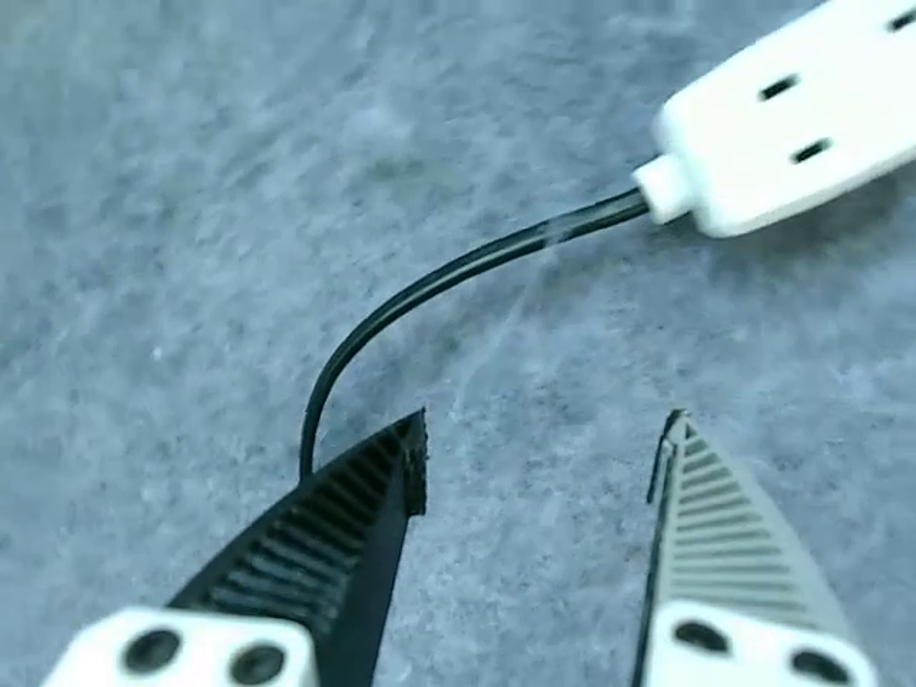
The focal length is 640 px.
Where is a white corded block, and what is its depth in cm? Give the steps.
Position in the image: (806, 118)
Endpoints: (754, 45), (828, 200)
Apparent size = √((828 − 754)² + (200 − 45)²) = 172 px
Actual size ≈ 2.9 cm
Distance = focal length × actual size / apparent size = 640 × 2.9 / 172 = 10.8 cm
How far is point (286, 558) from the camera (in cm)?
9.0
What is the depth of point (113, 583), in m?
0.19
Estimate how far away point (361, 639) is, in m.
0.09
